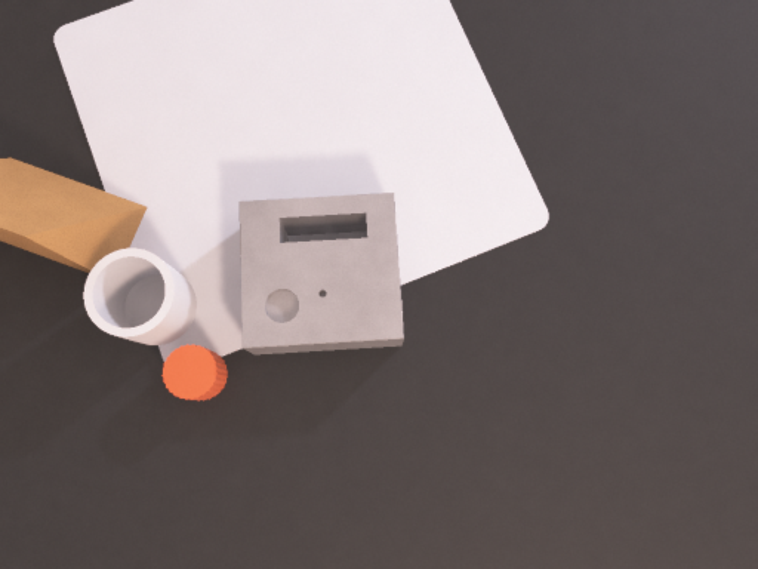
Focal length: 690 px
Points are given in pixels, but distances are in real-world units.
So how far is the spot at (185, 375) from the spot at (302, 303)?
around 8.0 cm

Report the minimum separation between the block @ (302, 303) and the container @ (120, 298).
around 3.5 cm

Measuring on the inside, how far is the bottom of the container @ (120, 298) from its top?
around 4.9 cm

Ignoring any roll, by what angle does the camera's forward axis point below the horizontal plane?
around 79 degrees

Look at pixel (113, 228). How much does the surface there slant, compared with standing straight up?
around 0 degrees

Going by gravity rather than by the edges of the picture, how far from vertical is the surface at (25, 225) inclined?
around 26 degrees

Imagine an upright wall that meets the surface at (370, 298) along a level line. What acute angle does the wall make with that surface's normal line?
around 0 degrees

